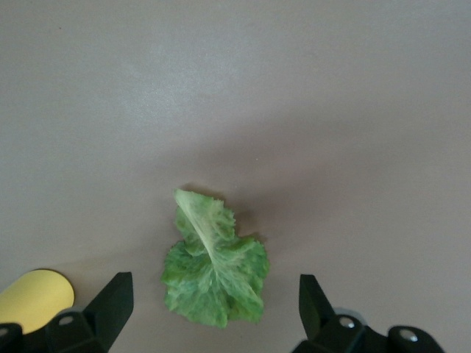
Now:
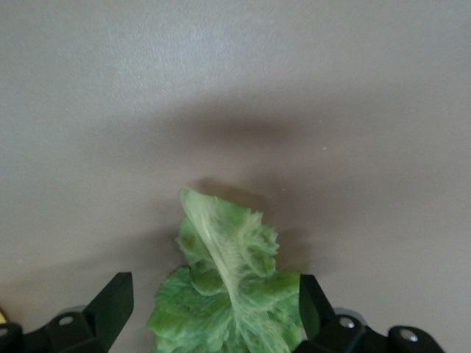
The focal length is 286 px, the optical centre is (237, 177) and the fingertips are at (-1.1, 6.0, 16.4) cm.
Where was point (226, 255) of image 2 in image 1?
[202, 226]
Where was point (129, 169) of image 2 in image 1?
[142, 182]
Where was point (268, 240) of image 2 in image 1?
[228, 217]
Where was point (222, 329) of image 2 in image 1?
[207, 277]
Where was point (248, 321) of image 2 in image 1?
[223, 271]
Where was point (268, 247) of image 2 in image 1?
[229, 221]
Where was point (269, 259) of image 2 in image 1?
[230, 229]
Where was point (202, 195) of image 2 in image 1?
[184, 191]
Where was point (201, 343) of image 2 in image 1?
[195, 289]
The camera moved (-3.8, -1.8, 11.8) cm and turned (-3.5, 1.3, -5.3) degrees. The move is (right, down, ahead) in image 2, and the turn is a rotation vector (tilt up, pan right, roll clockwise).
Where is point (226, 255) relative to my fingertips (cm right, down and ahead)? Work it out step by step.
Same point in image 1: (202, 226)
Lens distortion: small
With the camera's turn undone = (202, 226) rotated by (3.5, -1.3, 5.3) degrees = (192, 205)
Disparity in y = 205 - 255 = -50 px
Pixels from centre = 205 - 177 = 28 px
Depth = (focal length * move down - pixels from centre * move ahead) / disparity = (286 * (-1.8) - 28 * 11.8) / (-50) = (-514.8 - 330.4) / (-50) = -845.2 / (-50) = 16.9 cm
Right of the camera = (x - centre x) * depth / focal length = (226 - 237) * 16.9 / 286 = -0.6 cm
Down from the camera = (y - centre y) * depth / focal length = (255 - 177) * 16.9 / 286 = 4.6 cm
Offset = (right, down, depth) - fingertips = (-0.6, 4.6, 16.9) - (-1.1, 6.0, 16.4) = (0.5, -1.4, 0.5) cm
If I closed now, would that point be between the fingertips? maybe
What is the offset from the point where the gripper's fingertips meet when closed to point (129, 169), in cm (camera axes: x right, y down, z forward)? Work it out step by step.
Same point in image 1: (142, 182)
Lens distortion: small
With the camera's turn undone = (142, 182) rotated by (3.5, -1.3, 5.3) degrees = (135, 155)
Disparity in y = 155 - 169 = -14 px
Pixels from centre = 155 - 177 = -22 px
Depth = (focal length * move down - pixels from centre * move ahead) / disparity = (286 * (-1.8) - (-22) * 11.8) / (-14) = (-514.8 - (-259.6)) / (-14) = -255.2 / (-14) = 18.2 cm
Right of the camera = (x - centre x) * depth / focal length = (129 - 237) * 18.2 / 286 = -6.9 cm
Down from the camera = (y - centre y) * depth / focal length = (169 - 177) * 18.2 / 286 = -0.5 cm
Offset = (right, down, depth) - fingertips = (-6.9, -0.5, 18.2) - (-1.1, 6.0, 16.4) = (-5.8, -6.5, 1.8) cm
If I closed now, would that point be between the fingertips? no
